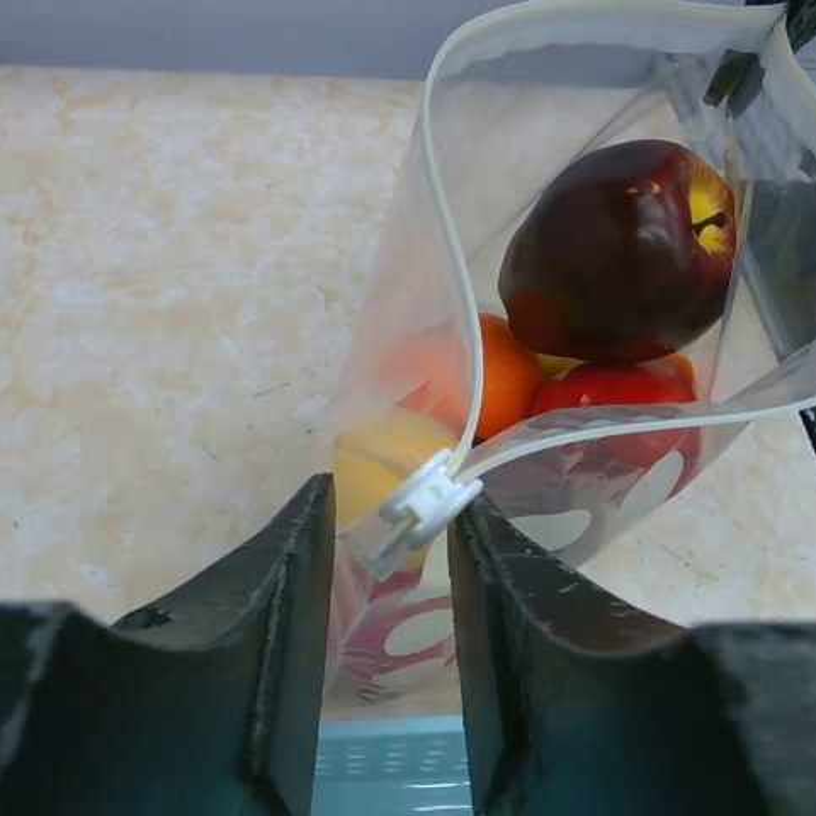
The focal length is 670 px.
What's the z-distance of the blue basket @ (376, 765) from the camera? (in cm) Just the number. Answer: 26.2
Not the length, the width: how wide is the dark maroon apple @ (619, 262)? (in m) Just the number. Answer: 0.067
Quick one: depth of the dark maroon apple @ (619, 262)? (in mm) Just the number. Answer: 200
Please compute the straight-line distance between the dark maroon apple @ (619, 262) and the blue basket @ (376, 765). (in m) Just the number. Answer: 0.210
